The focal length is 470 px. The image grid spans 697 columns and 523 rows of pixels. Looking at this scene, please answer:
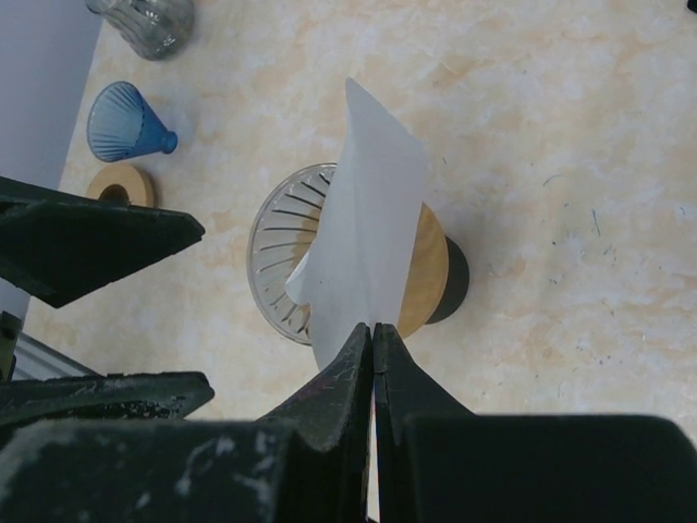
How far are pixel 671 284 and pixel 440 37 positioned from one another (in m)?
0.322

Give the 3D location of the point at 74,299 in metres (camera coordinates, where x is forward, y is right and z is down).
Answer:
(0.215, -0.119, 0.016)

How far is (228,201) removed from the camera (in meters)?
0.585

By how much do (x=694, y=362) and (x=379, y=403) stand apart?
1.255 ft

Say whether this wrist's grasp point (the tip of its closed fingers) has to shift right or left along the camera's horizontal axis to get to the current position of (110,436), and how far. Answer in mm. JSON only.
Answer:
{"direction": "left", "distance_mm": 26}

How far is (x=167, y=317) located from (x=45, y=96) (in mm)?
405

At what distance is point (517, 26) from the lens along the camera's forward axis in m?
0.441

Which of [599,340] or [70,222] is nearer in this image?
[70,222]

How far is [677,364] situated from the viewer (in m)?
0.353

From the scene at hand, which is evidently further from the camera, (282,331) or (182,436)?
(282,331)

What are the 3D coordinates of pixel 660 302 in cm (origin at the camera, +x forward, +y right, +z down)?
(36.3, 25.6, 3.4)

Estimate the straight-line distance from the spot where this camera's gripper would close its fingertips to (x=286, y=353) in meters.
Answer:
0.392

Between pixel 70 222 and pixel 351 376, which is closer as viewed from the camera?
pixel 351 376

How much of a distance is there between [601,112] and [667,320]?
0.188 metres

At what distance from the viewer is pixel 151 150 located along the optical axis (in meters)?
0.598

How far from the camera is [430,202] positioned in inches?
18.30

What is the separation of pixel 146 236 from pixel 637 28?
0.432 metres

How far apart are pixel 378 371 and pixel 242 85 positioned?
1.845 ft

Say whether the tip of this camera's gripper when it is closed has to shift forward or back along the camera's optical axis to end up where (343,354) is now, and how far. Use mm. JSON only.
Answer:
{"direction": "back", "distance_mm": 36}

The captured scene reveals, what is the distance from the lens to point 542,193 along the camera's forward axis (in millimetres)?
415

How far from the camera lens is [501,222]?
430 millimetres

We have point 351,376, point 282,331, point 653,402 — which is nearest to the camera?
point 351,376

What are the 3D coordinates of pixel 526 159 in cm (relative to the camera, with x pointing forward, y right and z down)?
(42.5, 16.6, -9.5)

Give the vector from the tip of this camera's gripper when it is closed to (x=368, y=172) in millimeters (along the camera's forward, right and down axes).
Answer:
(3, -2, -50)

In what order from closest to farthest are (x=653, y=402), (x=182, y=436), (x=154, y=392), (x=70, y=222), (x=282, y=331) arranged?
1. (x=182, y=436)
2. (x=154, y=392)
3. (x=70, y=222)
4. (x=282, y=331)
5. (x=653, y=402)

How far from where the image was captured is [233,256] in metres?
0.573

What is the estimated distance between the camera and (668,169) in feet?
1.213
